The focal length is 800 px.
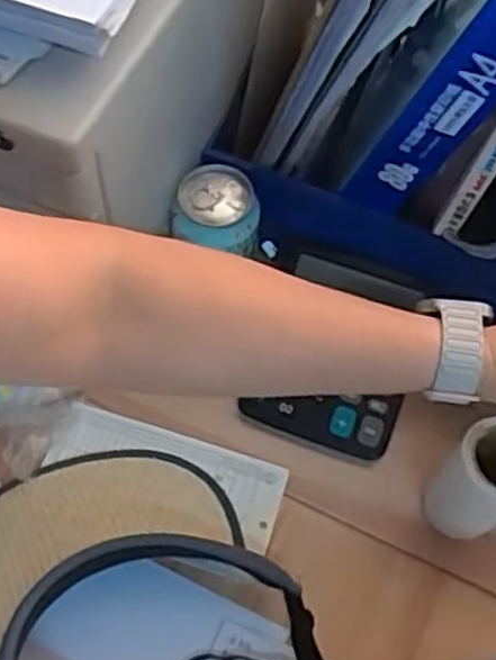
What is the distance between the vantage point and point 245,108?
0.671 meters

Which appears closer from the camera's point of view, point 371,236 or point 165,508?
point 165,508

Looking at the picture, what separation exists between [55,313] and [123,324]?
0.036 meters

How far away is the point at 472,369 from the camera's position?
397 millimetres

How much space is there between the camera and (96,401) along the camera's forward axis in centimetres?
61.0

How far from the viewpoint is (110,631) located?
52.9cm

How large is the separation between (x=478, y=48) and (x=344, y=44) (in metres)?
0.087

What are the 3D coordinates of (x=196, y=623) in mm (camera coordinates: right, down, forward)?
(-35, 197, 535)

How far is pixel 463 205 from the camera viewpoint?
1.798 ft

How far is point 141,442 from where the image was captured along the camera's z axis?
23.40 inches

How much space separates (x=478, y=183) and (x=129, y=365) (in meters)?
0.278

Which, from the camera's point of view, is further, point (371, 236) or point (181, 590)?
point (371, 236)

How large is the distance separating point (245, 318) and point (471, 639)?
0.992 ft

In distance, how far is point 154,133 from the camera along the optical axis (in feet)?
1.716

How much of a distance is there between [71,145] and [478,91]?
9.31 inches

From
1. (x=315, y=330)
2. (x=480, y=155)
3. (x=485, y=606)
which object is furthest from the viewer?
(x=485, y=606)

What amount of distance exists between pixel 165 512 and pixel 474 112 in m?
0.321

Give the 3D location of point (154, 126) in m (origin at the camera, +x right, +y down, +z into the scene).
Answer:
(-0.061, -0.132, 0.520)

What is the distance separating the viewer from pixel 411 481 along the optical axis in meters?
0.598

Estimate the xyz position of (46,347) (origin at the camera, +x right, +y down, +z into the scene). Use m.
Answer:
(-0.087, 0.008, 0.341)

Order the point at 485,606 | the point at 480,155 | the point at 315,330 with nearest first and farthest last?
1. the point at 315,330
2. the point at 480,155
3. the point at 485,606

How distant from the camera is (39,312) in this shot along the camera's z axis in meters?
0.331
